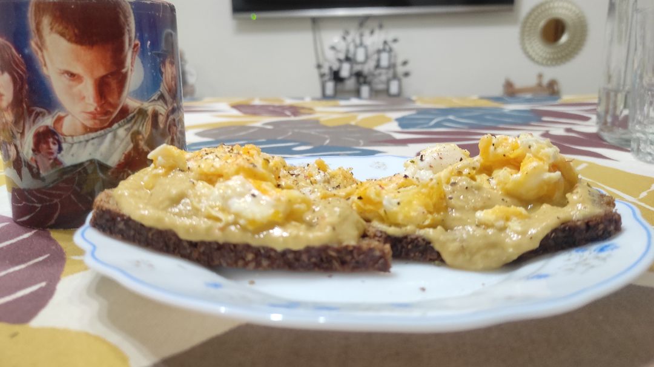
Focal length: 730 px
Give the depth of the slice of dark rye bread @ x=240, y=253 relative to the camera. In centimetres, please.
25.3 centimetres
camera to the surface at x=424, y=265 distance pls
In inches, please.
10.5 inches
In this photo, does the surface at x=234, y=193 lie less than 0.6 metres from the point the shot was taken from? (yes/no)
yes
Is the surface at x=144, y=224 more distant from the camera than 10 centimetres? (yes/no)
yes
